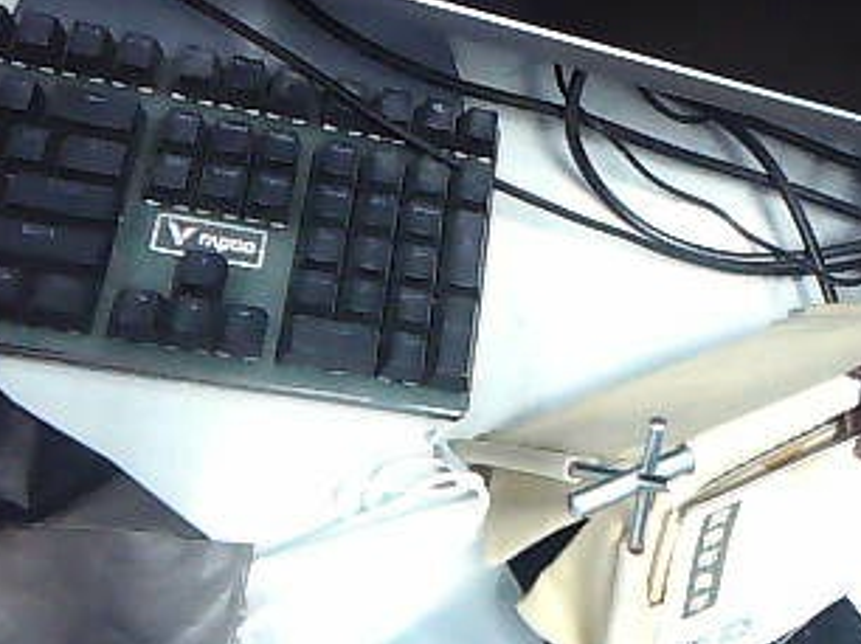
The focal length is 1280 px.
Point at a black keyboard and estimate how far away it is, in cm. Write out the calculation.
Pixel: (201, 232)
Edge pixels: (118, 368), (182, 48)
Apparent size = √((182 - 118)² + (368 - 48)²) = 326 px
Physical size ≈ 13.5 cm
Depth = focal length × physical size / apparent size = 1280 × 13.5 / 326 = 53.0 cm
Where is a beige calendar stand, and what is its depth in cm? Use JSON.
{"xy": [789, 510], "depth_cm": 45.7}
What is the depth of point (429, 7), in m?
0.467
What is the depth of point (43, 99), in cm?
50.9
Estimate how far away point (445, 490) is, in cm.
51.1
